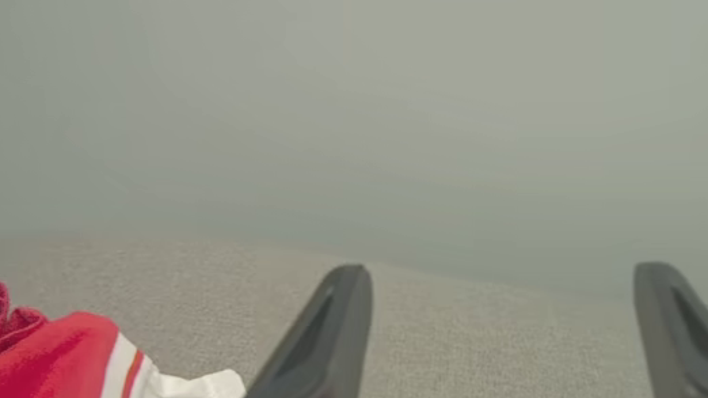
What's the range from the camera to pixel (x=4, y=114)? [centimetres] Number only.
78.5
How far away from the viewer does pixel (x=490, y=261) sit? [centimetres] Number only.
74.3
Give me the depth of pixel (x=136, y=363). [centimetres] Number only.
26.2
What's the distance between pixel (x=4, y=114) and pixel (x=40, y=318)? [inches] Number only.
23.8
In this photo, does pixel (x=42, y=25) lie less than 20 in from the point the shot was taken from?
No.
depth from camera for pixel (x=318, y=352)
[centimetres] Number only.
8.8
